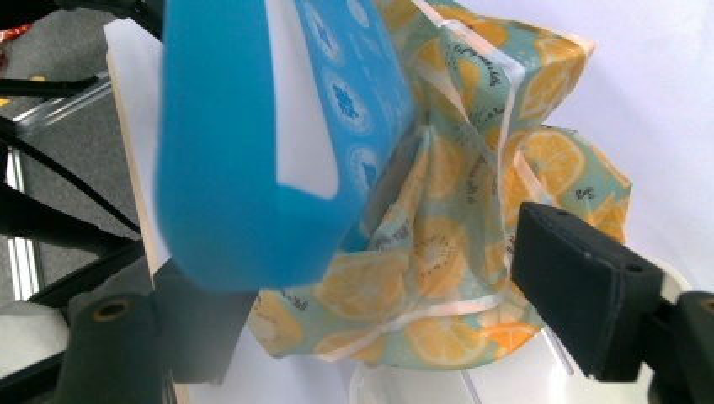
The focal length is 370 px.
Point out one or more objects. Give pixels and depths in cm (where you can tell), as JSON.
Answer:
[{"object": "blurred pouch", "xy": [243, 143]}, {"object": "bag", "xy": [472, 169], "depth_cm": 19.0}]

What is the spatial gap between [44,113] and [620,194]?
1.66 meters

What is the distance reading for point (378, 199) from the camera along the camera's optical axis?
0.529ft

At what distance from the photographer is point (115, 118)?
3.988ft

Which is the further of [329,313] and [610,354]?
[329,313]

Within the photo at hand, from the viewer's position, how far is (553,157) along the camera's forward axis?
199mm

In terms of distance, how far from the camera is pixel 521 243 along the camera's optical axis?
0.306 ft

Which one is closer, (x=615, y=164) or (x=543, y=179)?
(x=543, y=179)

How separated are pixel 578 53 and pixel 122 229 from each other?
1.26 metres

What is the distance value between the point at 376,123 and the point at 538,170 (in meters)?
0.13

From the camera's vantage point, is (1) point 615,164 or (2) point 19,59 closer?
(1) point 615,164

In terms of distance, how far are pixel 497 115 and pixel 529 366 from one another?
7.27 inches

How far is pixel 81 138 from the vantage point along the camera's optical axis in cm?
122.4

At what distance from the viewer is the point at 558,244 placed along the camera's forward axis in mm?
80

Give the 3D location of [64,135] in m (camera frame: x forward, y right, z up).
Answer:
(1.241, -0.997, 0.226)

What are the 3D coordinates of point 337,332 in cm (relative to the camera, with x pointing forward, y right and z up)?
(17.4, -0.9, -6.3)

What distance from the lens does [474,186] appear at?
191mm

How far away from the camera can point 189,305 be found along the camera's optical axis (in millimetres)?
69
